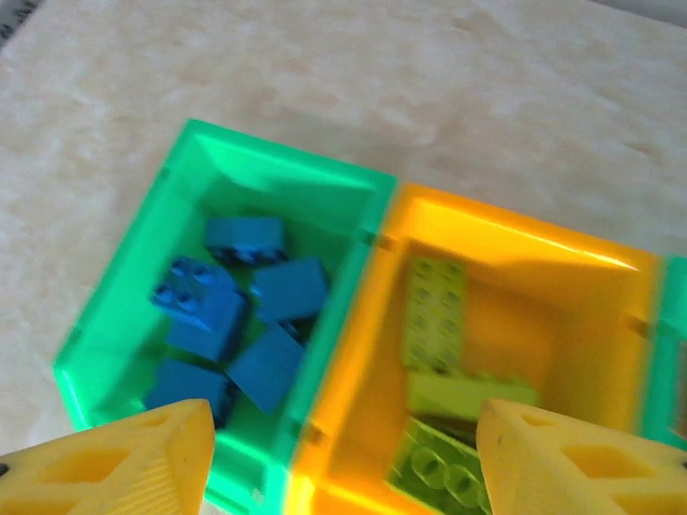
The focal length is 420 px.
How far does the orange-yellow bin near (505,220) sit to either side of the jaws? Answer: It's 7.4 cm right.
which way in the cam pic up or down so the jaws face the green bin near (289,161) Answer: Should be up.
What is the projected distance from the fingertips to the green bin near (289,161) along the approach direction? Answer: Roughly 14.5 cm.
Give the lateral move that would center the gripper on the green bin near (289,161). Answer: I'd say 2.7 cm left.
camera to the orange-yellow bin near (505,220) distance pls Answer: That's 19.4 cm.
